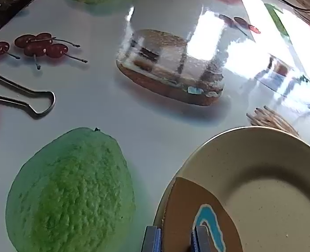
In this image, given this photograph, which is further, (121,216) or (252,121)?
(252,121)

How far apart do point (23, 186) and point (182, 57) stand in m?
0.172

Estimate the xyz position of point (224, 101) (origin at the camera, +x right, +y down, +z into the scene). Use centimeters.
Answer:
(5.8, -2.2, 22.6)

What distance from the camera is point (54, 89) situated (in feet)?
0.615

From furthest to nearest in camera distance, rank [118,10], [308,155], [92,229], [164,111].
[118,10], [164,111], [308,155], [92,229]

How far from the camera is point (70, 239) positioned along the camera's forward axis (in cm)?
13.5

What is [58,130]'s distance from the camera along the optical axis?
170 millimetres

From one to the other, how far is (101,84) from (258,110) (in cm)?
13.7

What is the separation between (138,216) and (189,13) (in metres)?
0.236

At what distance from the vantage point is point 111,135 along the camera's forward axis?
17.9 cm

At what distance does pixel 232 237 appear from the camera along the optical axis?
0.133 metres

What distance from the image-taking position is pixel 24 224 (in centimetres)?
13.2

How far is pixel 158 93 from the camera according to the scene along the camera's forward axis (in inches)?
8.28

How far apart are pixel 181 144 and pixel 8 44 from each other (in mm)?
166

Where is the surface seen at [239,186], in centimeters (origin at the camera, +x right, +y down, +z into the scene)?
(4.8, 3.4, 14.9)

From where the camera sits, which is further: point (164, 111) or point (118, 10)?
point (118, 10)

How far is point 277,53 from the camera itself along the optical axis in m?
0.306

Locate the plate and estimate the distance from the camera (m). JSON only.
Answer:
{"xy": [286, 206], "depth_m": 0.152}
